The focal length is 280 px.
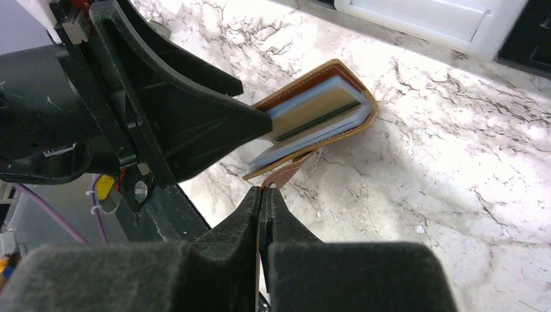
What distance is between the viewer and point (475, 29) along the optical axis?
0.17m

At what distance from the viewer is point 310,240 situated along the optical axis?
80 mm

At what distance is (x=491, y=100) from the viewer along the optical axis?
191 millimetres

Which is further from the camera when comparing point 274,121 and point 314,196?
point 314,196

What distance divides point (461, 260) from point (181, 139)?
0.670 ft

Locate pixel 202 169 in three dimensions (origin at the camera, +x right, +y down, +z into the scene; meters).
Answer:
(-0.048, 0.008, 0.180)

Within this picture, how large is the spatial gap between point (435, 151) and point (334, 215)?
9.5 cm

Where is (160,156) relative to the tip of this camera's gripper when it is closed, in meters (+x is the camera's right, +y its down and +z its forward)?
(-0.059, -0.019, 0.008)

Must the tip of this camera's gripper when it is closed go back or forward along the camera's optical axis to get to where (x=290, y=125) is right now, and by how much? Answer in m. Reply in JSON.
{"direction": "forward", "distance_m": 0.052}

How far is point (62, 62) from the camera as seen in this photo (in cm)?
12.9

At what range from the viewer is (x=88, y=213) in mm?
479

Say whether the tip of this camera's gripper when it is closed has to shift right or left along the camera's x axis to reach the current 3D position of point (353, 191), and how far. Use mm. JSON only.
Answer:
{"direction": "right", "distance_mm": 71}

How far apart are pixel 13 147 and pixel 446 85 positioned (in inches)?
10.90

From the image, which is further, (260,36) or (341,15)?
(260,36)

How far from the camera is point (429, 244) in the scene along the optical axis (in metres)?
0.20

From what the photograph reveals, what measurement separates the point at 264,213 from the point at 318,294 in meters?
0.08

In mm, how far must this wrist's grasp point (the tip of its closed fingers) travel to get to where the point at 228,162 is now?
176

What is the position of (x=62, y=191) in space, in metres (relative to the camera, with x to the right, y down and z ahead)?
(-0.413, 0.064, 0.535)

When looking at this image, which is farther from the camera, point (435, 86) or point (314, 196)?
point (314, 196)

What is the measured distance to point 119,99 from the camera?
151 millimetres

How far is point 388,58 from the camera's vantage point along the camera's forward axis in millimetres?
230

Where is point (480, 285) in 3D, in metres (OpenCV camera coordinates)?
(0.136, 0.086, 0.187)

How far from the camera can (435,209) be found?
8.04 inches

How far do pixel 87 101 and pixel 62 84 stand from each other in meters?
0.02

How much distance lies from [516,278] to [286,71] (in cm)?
24.2

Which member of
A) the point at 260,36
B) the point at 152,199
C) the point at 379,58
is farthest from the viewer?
the point at 152,199

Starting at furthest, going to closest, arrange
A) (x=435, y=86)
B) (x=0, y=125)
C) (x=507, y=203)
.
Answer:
(x=435, y=86) → (x=507, y=203) → (x=0, y=125)
